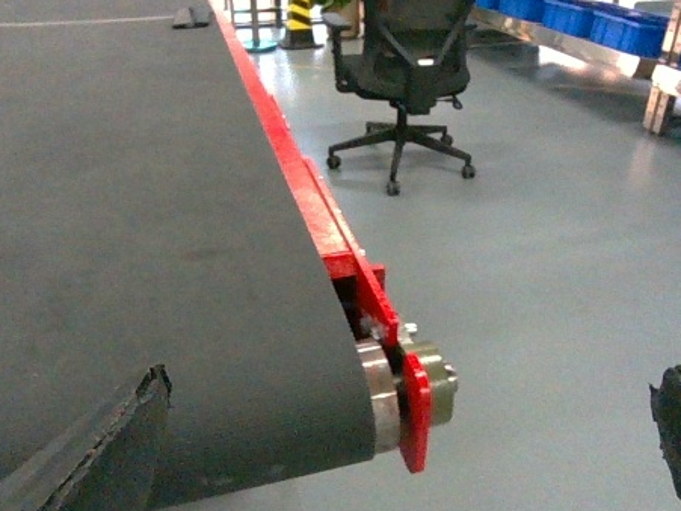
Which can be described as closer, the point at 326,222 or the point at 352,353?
the point at 352,353

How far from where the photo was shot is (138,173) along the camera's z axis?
0.712m

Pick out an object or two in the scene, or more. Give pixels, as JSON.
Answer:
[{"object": "black office chair", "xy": [411, 23]}]

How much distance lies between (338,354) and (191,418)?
110mm

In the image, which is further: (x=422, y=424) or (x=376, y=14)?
(x=376, y=14)

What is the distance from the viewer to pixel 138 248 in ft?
1.848

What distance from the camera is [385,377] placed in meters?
0.438

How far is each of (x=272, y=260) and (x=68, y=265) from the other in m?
0.178

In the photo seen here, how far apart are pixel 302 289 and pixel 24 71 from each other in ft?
2.808

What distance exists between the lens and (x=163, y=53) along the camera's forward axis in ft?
3.874

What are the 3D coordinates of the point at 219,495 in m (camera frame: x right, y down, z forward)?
(-0.084, 0.166, 0.424)

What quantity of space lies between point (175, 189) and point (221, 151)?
115 mm

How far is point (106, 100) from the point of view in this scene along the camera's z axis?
0.944 metres

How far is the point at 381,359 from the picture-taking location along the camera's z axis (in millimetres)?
448

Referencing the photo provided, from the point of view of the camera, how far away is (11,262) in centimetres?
54.2

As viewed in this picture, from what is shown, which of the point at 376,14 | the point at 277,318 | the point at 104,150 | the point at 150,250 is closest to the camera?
the point at 277,318

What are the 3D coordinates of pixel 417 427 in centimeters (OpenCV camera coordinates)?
(5.5, 12.2, 43.3)

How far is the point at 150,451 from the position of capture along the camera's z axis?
0.303 feet
